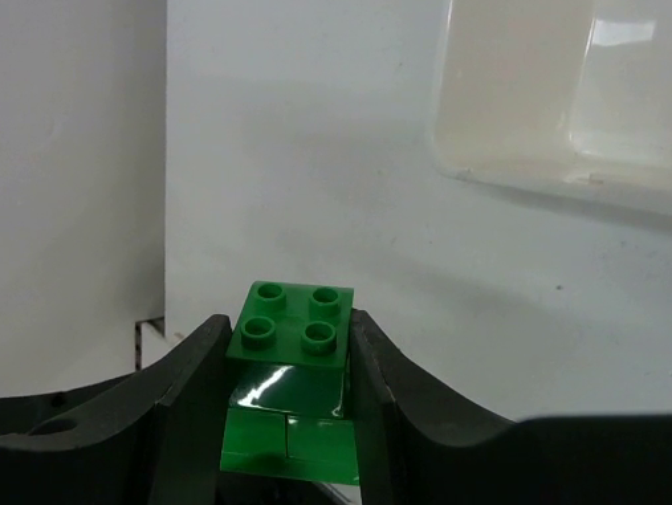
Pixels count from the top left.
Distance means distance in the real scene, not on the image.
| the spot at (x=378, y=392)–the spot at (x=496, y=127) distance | 16.3 centimeters |
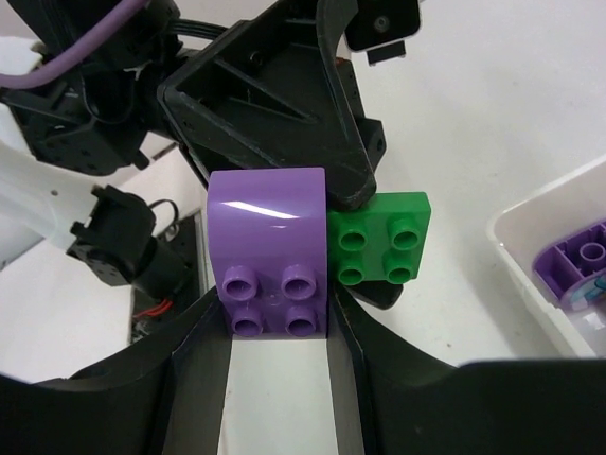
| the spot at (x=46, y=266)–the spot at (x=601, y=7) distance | 89.2 centimeters |
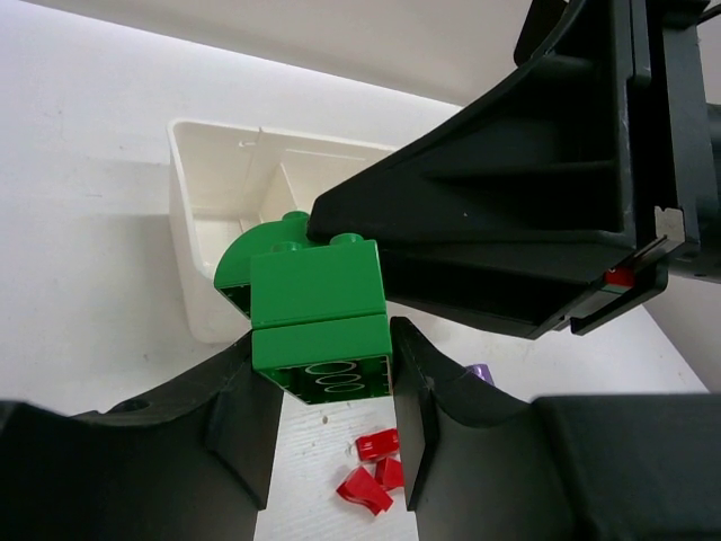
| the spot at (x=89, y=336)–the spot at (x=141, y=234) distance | 9.5 centimeters |
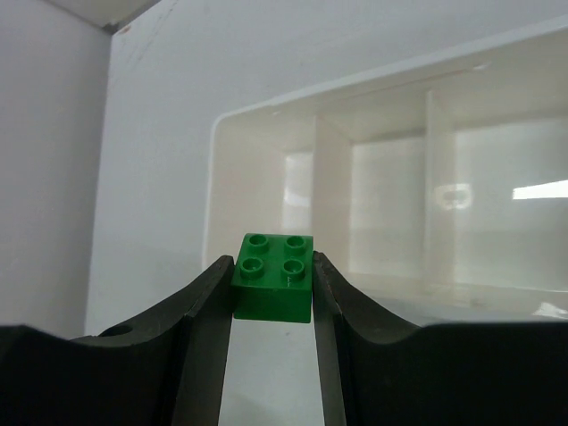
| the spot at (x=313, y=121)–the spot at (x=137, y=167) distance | 39.3 centimeters |
